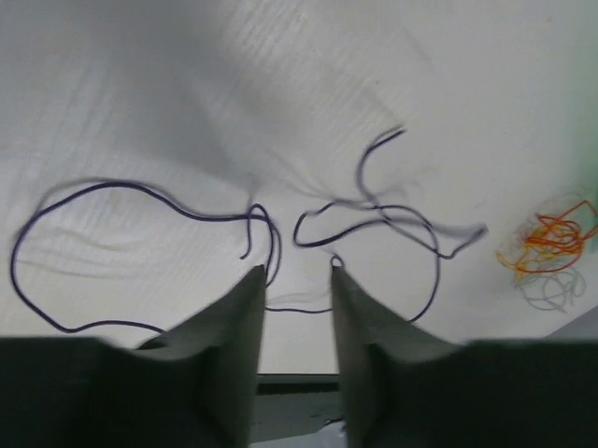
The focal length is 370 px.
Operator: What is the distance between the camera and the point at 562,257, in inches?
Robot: 15.0 in
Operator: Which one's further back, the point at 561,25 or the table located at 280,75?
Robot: the point at 561,25
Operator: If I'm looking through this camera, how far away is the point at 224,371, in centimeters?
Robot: 6.6 cm
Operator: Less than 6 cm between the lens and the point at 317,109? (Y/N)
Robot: N
